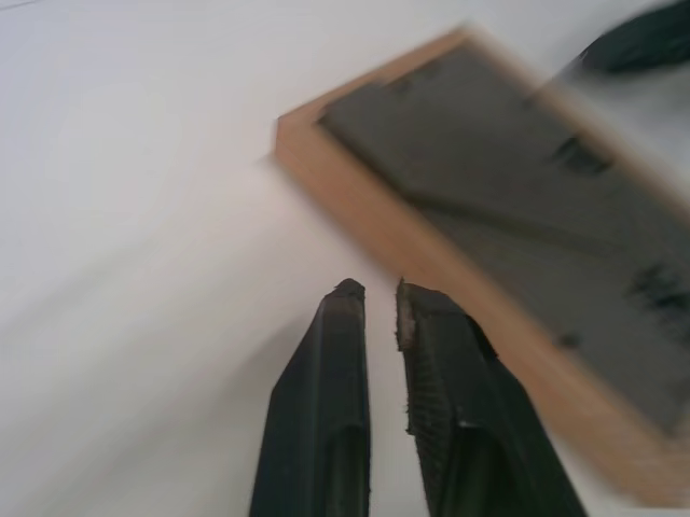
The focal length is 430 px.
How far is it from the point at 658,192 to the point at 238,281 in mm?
185

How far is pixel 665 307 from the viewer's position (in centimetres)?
15.1

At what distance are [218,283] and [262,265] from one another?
0.01 meters

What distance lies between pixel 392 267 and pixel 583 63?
189 mm

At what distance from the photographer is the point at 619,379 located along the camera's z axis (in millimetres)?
126

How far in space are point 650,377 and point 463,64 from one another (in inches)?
5.60

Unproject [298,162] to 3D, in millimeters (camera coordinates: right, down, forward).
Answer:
(-16, -34, 147)

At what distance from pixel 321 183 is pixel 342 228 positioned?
0.02 m

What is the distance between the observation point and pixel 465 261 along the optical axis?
13.2cm

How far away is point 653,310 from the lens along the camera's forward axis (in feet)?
0.49

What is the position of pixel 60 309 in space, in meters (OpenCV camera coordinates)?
(-0.077, 0.014, 0.115)

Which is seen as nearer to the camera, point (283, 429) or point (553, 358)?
point (283, 429)

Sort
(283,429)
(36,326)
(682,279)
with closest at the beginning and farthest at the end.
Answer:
(283,429)
(36,326)
(682,279)

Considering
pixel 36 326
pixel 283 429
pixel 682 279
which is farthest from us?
pixel 682 279

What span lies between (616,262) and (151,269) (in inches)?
6.22

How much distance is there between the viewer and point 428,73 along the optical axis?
6.83 inches

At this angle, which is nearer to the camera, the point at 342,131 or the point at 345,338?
the point at 345,338

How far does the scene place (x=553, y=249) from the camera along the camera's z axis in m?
0.14

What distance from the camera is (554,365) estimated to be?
122mm

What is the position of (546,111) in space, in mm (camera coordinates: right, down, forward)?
(90, -66, 188)

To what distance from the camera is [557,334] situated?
12.9cm

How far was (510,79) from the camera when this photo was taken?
0.19 m

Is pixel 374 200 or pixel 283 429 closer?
pixel 283 429
